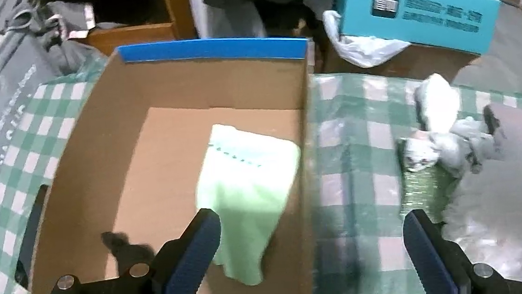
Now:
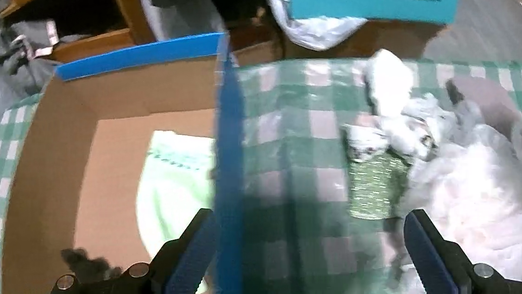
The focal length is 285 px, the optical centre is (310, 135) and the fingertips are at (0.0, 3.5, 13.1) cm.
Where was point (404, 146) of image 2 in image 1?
[452, 160]
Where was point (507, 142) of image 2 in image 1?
out of view
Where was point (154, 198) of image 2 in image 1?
[217, 188]
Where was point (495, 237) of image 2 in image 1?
[519, 249]
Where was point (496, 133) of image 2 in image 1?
out of view
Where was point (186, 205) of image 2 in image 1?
[249, 198]
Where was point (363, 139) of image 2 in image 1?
[419, 150]
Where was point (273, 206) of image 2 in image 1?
[334, 206]
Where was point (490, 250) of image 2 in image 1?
[514, 261]
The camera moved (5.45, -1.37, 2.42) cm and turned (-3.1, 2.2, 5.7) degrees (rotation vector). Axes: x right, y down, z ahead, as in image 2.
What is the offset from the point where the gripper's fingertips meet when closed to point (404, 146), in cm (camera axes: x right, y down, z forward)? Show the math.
In image 1: (452, 160)
Lens distortion: too large to triangulate
Depth by eye ≈ 26.1 cm
Right of the camera ≈ 8.9 cm
Down from the camera ≈ 1.1 cm
From the fingertips = (right, down, depth) − fingertips = (8.9, 1.1, 26.1) − (0.0, 3.5, 13.1) = (8.9, -2.4, 13.0) cm
Between the fingers? no
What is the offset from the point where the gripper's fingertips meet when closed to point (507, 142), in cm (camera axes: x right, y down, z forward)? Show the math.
In image 1: out of view, so can't triangulate
Depth by eye ≈ 19.6 cm
Right of the camera ≈ 16.4 cm
Down from the camera ≈ 0.6 cm
From the fingertips = (right, down, depth) − fingertips = (16.4, 0.6, 19.6) − (0.0, 3.5, 13.1) = (16.4, -2.9, 6.5) cm
Between the fingers? no
